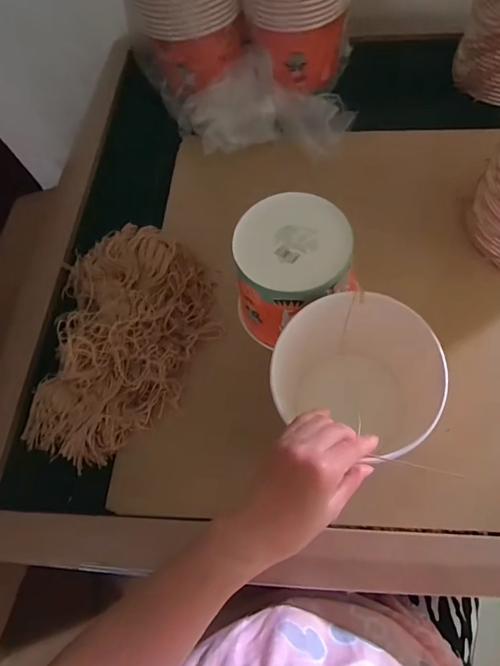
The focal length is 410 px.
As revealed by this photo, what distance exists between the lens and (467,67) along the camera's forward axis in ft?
2.115

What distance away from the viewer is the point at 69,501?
511 millimetres

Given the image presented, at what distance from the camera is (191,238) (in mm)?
742

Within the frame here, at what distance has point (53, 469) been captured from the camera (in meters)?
0.526

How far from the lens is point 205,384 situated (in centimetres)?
54.0

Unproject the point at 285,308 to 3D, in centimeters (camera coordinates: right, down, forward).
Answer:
(4.0, -2.7, 44.0)

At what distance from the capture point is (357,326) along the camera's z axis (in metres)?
0.404

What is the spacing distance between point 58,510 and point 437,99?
1.318 meters

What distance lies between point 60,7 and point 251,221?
3.572 ft

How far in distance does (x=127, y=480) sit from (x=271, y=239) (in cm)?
33.3

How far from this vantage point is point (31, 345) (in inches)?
23.64

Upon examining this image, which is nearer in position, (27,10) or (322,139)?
(322,139)

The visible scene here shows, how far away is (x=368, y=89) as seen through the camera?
3.643 ft

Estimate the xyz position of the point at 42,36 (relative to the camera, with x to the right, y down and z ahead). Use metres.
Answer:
(-0.527, -0.762, 1.141)

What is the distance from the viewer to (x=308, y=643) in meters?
0.377

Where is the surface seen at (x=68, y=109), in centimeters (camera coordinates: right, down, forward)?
(-51.3, -64.0, 125.7)

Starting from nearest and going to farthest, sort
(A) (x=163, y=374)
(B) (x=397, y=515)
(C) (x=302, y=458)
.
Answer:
(C) (x=302, y=458) < (B) (x=397, y=515) < (A) (x=163, y=374)

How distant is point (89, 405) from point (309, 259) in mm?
311

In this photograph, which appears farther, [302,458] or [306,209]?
[306,209]

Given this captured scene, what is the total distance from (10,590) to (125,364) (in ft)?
1.725

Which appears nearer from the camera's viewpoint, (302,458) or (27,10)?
(302,458)

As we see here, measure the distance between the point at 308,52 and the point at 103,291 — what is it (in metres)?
0.476

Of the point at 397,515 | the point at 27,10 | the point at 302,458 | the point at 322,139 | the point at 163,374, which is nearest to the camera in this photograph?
the point at 302,458
